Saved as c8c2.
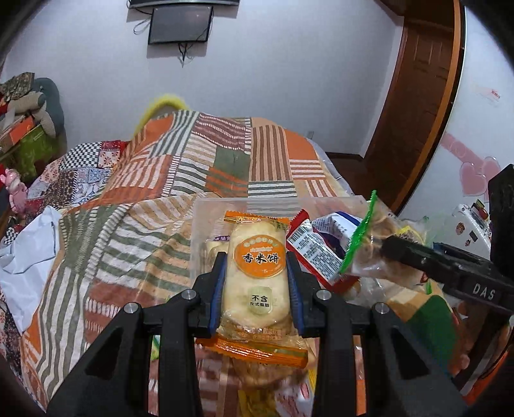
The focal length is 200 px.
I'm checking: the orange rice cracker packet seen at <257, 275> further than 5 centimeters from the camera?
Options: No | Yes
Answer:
Yes
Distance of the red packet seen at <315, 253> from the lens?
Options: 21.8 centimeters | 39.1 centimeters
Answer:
21.8 centimeters
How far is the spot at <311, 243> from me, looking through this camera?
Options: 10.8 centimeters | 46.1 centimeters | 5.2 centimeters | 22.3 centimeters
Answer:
22.3 centimeters
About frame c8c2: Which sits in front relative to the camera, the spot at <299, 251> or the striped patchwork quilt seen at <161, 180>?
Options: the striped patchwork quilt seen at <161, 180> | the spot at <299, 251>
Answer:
the spot at <299, 251>
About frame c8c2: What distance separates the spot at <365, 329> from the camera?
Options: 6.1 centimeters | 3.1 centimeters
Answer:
6.1 centimeters
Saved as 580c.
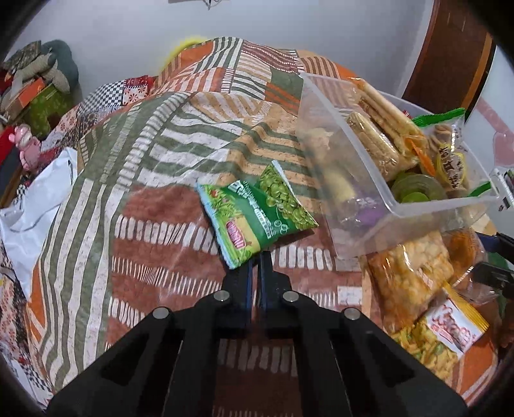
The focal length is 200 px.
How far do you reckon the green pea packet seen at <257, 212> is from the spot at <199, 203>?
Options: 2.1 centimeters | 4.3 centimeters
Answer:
4.3 centimeters
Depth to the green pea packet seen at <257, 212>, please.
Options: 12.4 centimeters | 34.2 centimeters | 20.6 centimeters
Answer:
12.4 centimeters
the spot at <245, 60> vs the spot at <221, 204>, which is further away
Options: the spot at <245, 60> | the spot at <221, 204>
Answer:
the spot at <245, 60>
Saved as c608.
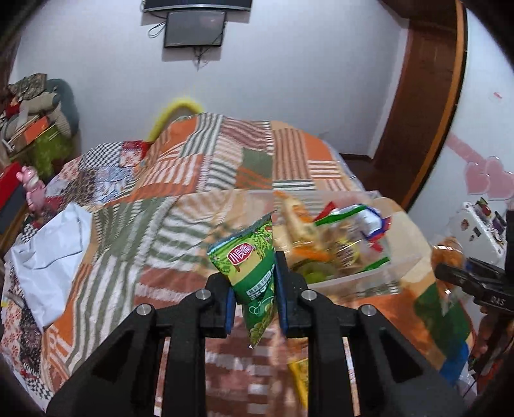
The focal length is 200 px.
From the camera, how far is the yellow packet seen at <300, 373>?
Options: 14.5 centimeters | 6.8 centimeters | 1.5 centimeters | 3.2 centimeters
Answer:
14.5 centimeters
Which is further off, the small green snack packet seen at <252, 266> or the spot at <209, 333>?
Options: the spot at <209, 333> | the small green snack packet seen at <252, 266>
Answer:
the small green snack packet seen at <252, 266>
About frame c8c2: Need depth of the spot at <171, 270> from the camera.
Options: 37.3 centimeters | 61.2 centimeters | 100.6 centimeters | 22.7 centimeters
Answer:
22.7 centimeters
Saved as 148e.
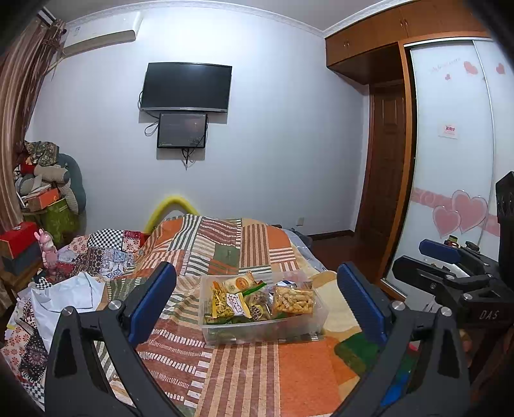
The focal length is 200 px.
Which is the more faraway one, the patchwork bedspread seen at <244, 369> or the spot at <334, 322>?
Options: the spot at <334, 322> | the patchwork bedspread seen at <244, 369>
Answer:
the spot at <334, 322>
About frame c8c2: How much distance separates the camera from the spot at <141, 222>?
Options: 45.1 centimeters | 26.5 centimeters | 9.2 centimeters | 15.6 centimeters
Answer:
26.5 centimeters
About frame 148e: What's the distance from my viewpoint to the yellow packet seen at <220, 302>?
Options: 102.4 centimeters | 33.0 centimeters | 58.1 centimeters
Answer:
33.0 centimeters
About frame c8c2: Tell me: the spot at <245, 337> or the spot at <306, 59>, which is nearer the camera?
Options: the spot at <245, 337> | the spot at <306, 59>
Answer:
the spot at <245, 337>
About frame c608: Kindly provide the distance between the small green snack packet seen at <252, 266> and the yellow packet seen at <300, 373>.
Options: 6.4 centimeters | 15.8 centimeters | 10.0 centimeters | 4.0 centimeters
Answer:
15.8 centimeters
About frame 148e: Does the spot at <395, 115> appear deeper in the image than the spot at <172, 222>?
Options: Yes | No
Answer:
Yes
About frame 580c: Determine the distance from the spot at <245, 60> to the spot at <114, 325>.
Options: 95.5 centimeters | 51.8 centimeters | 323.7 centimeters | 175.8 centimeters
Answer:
51.8 centimeters
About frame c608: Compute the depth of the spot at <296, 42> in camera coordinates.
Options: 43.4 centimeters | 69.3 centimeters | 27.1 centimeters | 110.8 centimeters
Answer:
110.8 centimeters
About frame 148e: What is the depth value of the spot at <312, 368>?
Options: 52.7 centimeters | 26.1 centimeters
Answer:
26.1 centimeters
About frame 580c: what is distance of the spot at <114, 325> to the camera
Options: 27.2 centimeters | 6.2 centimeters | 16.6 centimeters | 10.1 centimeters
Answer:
10.1 centimeters
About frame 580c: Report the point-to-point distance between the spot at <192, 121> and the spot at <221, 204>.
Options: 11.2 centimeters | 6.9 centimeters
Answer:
11.2 centimeters
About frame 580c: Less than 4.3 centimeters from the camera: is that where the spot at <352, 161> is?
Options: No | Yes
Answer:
No
